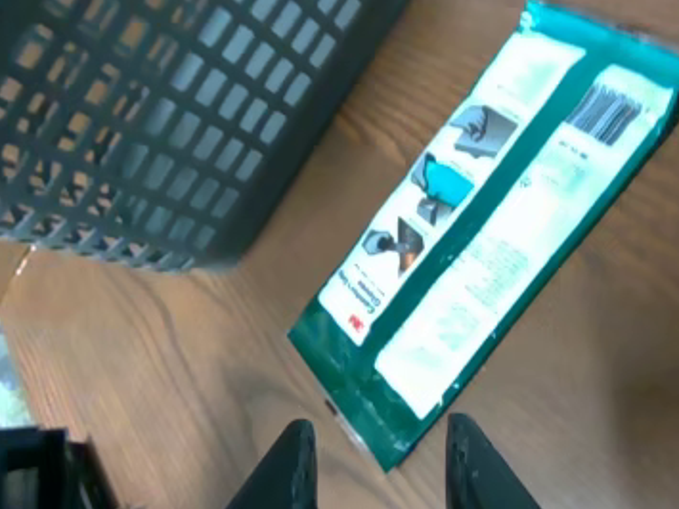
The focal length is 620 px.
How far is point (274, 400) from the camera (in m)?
0.47
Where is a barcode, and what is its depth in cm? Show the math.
Location: (607, 110)
Endpoints: (591, 135), (619, 92)
Apparent span = √((619 - 591)² + (135 - 92)²) = 51 px
Actual span ≈ 3.0 cm
Depth = focal length · actual span / apparent span = 620 · 3.0 / 51 = 36.5 cm
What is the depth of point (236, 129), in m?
0.48
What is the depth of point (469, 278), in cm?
38.3
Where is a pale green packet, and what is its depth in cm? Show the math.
Location: (547, 140)
Endpoints: (342, 417), (624, 30)
Apparent span = √((624 - 342)² + (417 - 30)²) = 479 px
Actual span ≈ 30.4 cm
Depth = focal length · actual span / apparent span = 620 · 30.4 / 479 = 39.3 cm
